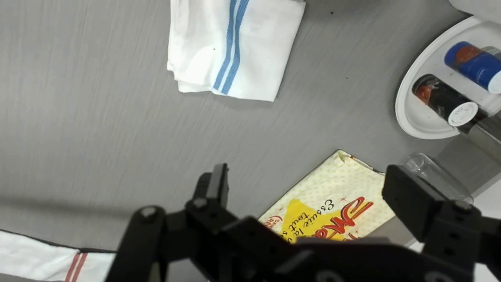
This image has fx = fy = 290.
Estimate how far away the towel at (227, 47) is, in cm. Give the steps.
Physical size ≈ 16.2 cm
Opposite edges: (168, 44), (290, 51)
Size in pixels = sqrt((290 - 168)^2 + (51 - 44)^2) = 122 px
Depth = focal length * physical size / size in pixels = 290 * 16.2 / 122 = 38.5 cm
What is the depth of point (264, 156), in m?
0.533
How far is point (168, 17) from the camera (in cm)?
35.9
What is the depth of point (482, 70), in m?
0.383
